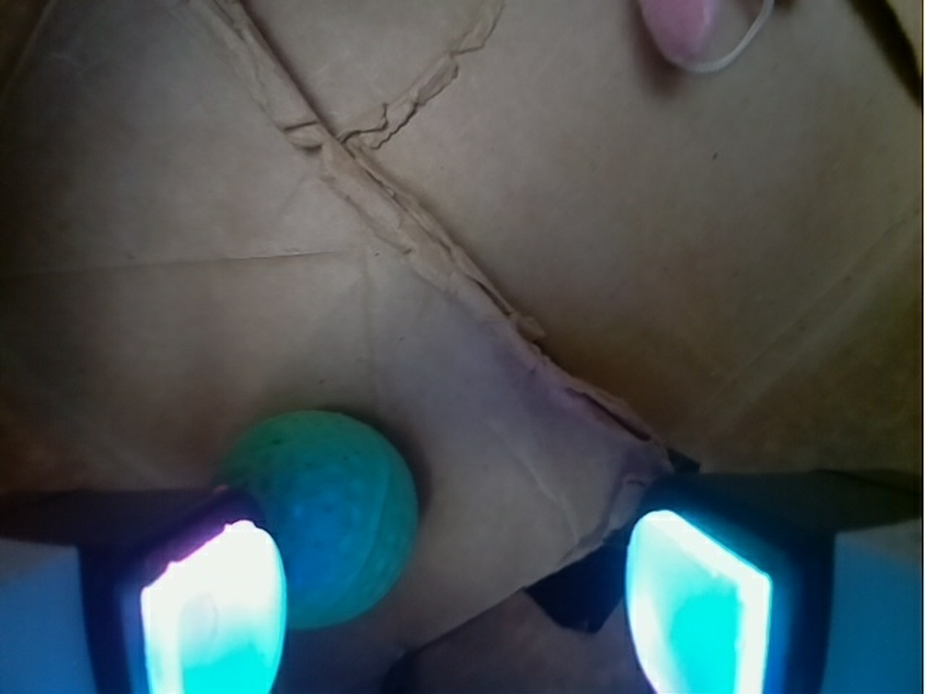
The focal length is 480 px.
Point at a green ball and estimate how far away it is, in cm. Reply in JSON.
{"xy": [341, 535], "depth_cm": 8.5}
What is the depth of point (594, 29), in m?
0.090
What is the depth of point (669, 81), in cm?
9.1
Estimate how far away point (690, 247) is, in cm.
9.9
